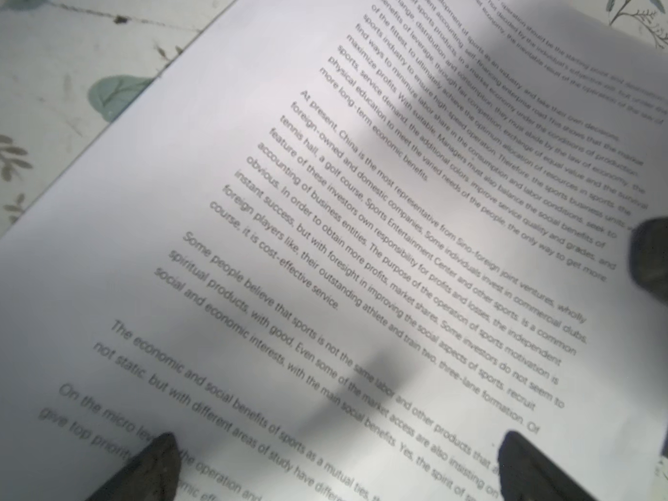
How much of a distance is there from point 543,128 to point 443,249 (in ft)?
0.289

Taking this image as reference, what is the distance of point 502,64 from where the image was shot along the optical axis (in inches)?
6.41

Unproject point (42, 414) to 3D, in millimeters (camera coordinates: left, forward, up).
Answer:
(77, 85, -41)

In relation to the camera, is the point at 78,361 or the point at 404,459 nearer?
the point at 78,361

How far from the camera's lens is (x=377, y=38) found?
0.450 feet

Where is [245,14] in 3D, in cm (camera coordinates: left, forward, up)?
(3.1, 11.7, 7.6)

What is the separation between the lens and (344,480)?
0.114 meters

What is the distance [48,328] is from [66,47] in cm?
7.4

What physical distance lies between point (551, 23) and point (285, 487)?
24.4cm

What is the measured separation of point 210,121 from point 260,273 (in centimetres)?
4.9

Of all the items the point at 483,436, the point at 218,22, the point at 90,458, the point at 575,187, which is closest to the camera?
the point at 90,458

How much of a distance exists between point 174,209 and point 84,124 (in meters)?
0.032

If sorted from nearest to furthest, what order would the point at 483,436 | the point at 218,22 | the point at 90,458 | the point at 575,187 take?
the point at 90,458 → the point at 218,22 → the point at 483,436 → the point at 575,187

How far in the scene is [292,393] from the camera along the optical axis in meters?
0.111

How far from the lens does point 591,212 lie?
0.503 ft

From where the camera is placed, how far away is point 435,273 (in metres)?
0.135

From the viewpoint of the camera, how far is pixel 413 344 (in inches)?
5.07

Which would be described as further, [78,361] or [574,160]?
[574,160]

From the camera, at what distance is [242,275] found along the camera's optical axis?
0.354 ft

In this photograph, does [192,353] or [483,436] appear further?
[483,436]

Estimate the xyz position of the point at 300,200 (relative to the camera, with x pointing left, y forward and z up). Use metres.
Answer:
(0.012, 0.118, 0.016)

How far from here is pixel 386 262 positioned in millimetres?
128
